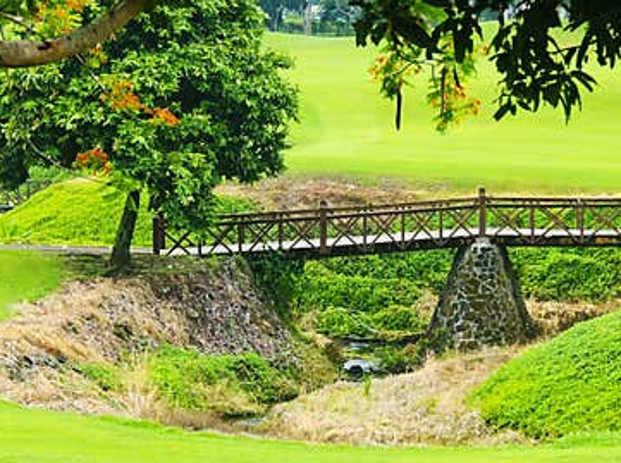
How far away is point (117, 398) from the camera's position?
27130mm

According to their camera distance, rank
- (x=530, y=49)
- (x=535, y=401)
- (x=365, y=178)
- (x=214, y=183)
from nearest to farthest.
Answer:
(x=530, y=49) → (x=535, y=401) → (x=214, y=183) → (x=365, y=178)

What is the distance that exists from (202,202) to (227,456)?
14679 millimetres

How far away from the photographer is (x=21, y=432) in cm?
2054

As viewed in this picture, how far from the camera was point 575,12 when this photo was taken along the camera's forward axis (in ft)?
21.3

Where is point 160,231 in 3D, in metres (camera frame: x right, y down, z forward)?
(-3.92, 0.02, 36.83)

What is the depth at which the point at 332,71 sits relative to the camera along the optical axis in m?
81.1

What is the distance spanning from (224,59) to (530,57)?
89.1 feet

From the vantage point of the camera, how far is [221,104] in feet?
112

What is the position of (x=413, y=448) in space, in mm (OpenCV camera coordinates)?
(1644, 3453, 21946)

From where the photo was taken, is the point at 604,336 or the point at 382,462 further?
the point at 604,336

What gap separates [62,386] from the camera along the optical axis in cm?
2706

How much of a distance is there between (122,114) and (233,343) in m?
6.07

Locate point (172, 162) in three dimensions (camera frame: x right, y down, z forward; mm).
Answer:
(-3186, -1576, 32765)

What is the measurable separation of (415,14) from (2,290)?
25904mm

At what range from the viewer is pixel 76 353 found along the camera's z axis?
29.3m

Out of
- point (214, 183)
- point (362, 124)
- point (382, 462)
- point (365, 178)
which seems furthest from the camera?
point (362, 124)

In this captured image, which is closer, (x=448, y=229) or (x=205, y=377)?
(x=205, y=377)

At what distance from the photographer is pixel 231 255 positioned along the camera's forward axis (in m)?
36.8

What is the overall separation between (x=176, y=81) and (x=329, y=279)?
37.9 ft

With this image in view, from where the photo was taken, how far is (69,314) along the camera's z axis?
103ft

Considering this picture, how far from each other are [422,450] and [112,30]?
13.9 metres

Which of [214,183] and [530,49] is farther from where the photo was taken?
[214,183]
